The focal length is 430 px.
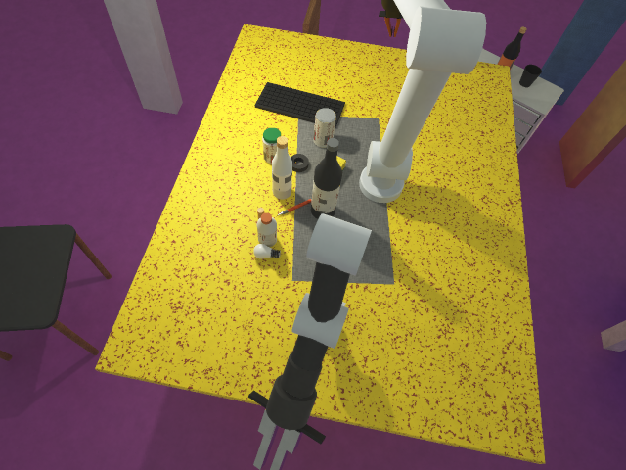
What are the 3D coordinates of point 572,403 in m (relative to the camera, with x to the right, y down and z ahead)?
(1.177, 0.766, 1.955)

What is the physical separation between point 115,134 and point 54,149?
0.358m

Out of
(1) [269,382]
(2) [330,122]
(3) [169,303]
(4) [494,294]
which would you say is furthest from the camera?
(2) [330,122]

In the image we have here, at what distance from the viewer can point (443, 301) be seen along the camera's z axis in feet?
3.892

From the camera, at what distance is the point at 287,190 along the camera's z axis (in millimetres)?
1293

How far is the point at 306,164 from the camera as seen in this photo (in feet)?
4.521

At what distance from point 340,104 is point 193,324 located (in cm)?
91.9

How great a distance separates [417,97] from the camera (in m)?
0.911

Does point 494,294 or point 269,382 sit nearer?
point 269,382

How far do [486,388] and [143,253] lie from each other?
1.757 m

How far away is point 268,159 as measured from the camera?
1.371 m

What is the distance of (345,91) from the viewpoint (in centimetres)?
159.0

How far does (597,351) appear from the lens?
2090 millimetres

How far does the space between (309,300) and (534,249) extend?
7.085ft

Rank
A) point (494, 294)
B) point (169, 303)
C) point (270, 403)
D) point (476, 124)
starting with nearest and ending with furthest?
point (270, 403) < point (169, 303) < point (494, 294) < point (476, 124)

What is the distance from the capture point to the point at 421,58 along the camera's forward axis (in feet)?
2.555

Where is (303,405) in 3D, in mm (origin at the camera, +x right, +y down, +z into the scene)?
(-14, 248, 617)

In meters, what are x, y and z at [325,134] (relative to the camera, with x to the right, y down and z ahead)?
(0.039, -0.326, 1.383)

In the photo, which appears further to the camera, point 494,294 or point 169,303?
point 494,294

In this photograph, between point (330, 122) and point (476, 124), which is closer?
point (330, 122)

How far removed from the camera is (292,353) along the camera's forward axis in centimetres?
62.0

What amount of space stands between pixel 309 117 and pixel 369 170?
0.377 meters

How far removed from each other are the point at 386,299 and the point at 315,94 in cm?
80.8
